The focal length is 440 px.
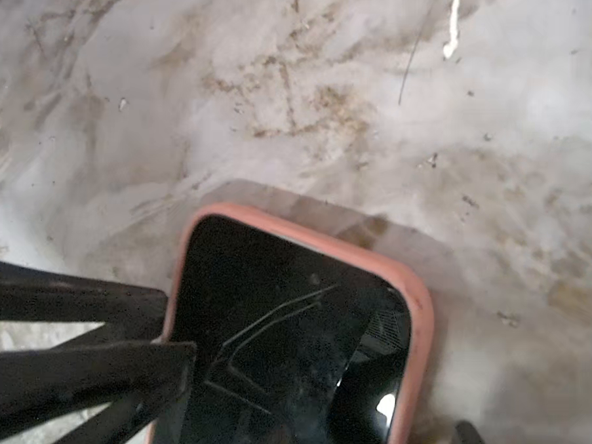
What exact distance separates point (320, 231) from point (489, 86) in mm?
55

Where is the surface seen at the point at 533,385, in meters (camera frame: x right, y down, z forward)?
(0.054, 0.034, 0.093)

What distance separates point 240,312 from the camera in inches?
4.84

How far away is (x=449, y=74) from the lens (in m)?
0.098

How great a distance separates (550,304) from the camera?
0.090 m

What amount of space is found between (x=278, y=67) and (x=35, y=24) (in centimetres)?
10.8

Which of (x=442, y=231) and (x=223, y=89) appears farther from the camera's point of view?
(x=223, y=89)

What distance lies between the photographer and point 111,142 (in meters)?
0.160

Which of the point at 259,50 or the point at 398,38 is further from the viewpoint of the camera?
the point at 259,50

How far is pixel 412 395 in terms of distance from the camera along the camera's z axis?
98 millimetres

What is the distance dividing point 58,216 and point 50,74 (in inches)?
1.90

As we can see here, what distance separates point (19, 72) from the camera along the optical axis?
18.4 cm

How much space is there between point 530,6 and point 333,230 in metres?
0.069

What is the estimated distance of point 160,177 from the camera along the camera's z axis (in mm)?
149

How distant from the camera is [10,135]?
189 millimetres

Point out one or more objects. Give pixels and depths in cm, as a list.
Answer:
- salmon-pink phone case (421, 324): 9.5 cm

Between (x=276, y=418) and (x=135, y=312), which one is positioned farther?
(x=135, y=312)

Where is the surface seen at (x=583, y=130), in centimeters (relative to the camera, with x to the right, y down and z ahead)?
(6.1, -1.8, 8.4)
